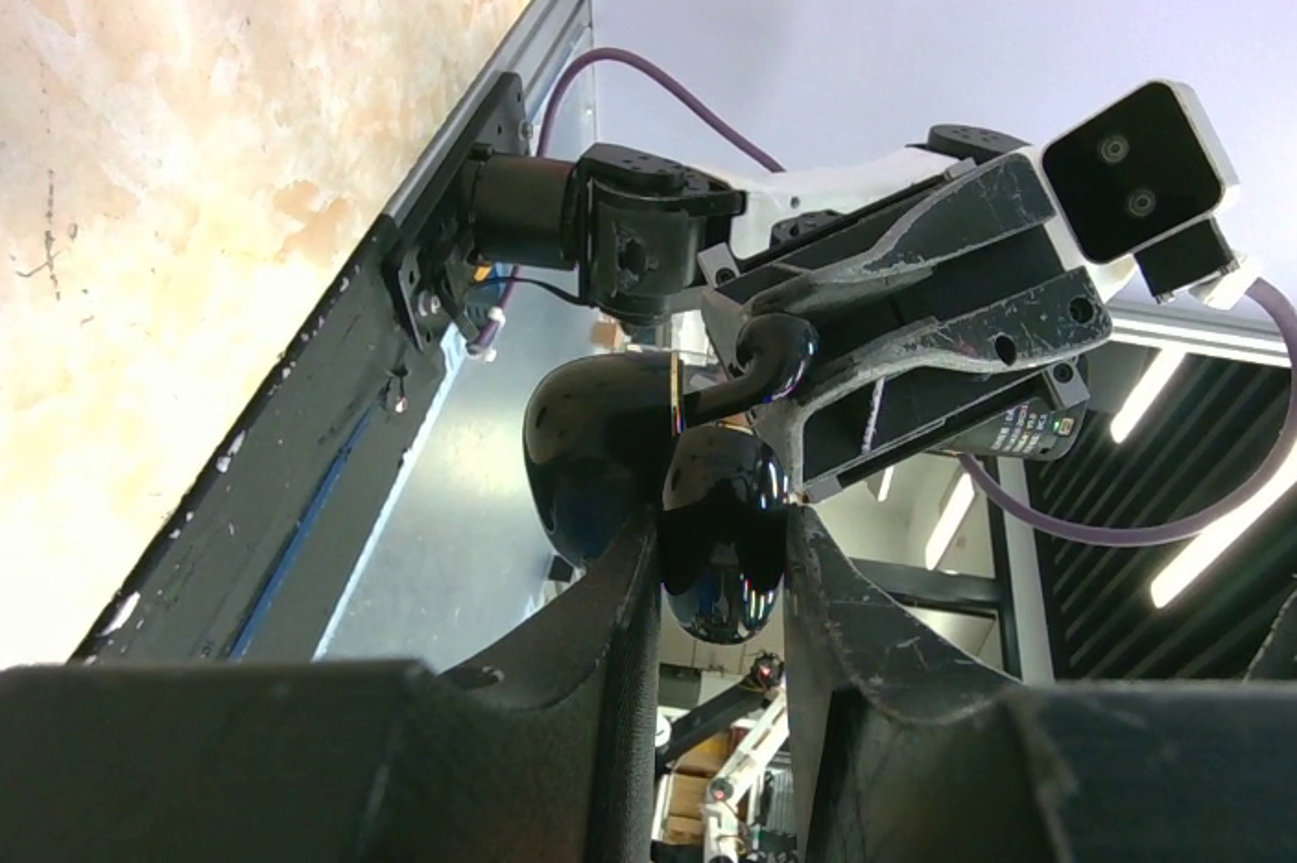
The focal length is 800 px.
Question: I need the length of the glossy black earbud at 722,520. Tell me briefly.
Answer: It measures roughly 3.7 centimetres.

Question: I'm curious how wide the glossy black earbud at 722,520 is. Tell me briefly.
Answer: Around 2.1 centimetres, I'd say.

